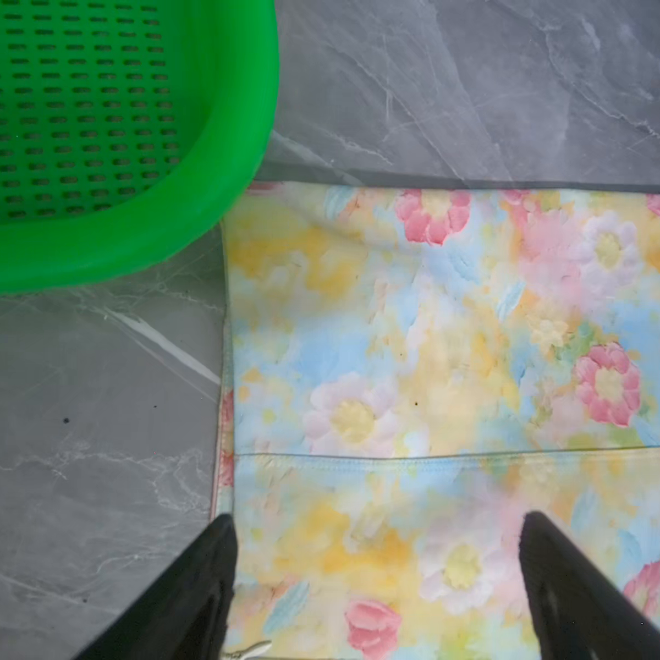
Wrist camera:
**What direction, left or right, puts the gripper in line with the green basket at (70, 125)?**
For the green basket, it's left.

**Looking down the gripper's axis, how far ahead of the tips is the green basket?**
About 13.9 centimetres, forward only.

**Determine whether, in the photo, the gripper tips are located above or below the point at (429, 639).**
The gripper tips appear above the point at (429, 639) in the photo.

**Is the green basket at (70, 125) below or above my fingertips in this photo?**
In the photo, the green basket at (70, 125) is above the fingertips.

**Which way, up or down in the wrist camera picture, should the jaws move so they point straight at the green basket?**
Up from the camera's view.

